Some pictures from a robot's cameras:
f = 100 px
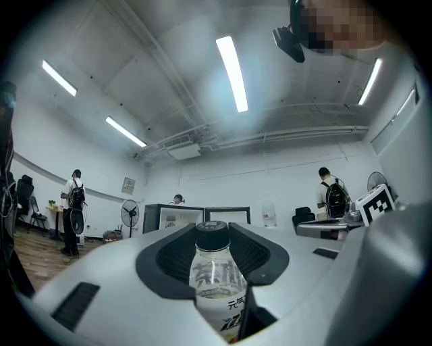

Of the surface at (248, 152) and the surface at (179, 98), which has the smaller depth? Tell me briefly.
The nearer one is the surface at (179, 98).

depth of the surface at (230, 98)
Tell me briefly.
Depth: 6.8ft.

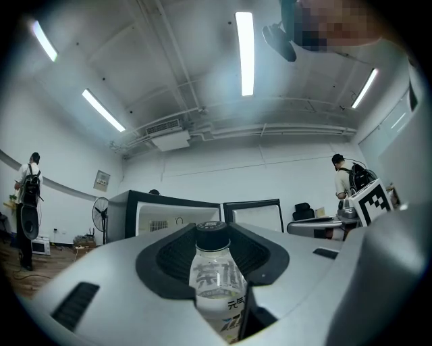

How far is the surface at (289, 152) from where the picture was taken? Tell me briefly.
Its depth is about 7.5ft.

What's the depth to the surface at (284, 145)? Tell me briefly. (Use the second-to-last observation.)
It's about 8.2ft away.

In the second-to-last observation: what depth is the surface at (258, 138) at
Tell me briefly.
About 7.7ft.

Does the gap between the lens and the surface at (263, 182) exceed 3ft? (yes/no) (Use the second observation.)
yes

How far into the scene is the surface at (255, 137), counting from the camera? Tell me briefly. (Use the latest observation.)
8.6ft, roughly.

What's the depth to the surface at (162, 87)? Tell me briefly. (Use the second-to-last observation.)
Its depth is about 5.1ft.

